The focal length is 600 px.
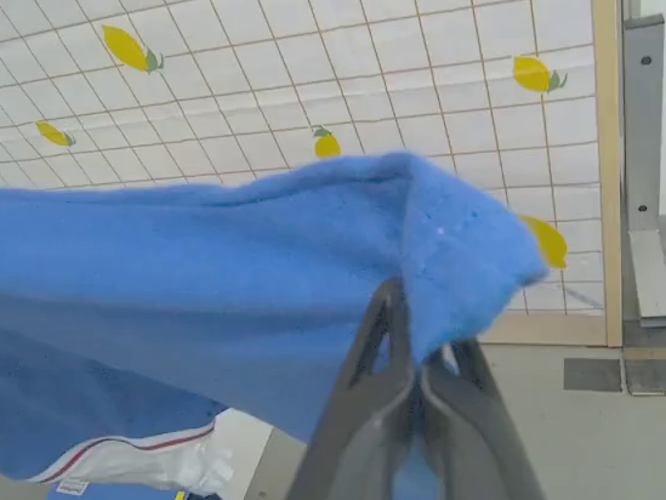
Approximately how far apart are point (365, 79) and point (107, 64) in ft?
0.971

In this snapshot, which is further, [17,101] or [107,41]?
[17,101]

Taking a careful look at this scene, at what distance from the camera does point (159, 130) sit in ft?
2.410

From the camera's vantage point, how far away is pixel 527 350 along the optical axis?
81.0 cm

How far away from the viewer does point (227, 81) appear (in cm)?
65.4

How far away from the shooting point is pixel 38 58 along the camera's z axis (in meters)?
0.707

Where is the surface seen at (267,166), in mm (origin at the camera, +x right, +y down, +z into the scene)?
(-76, -100, 728)

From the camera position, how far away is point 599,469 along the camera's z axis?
661 millimetres

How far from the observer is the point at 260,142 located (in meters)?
0.702

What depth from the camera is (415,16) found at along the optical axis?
53.8cm

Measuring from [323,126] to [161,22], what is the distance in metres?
0.193

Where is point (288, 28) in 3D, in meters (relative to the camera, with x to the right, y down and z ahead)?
(-0.042, -0.216, 0.587)

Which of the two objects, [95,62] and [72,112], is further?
[72,112]

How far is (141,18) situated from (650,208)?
2.221 feet

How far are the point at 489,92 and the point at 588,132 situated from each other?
10.5cm

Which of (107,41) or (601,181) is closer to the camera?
(601,181)

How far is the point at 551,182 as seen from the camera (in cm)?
61.8
